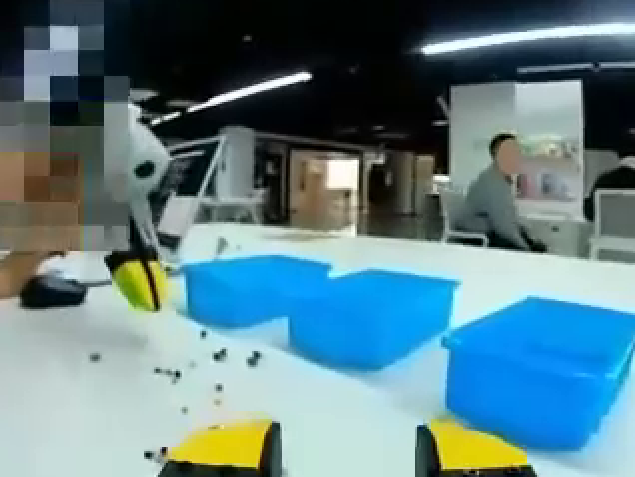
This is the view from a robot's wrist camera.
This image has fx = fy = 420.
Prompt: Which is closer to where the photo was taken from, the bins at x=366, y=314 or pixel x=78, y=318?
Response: The bins at x=366, y=314.

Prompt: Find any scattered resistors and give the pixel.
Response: x=176, y=374

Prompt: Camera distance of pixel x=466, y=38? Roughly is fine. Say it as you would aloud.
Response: Three thousand four hundred seventy-two millimetres.

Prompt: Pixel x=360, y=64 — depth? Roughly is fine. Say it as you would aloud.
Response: Four thousand four hundred forty-seven millimetres.

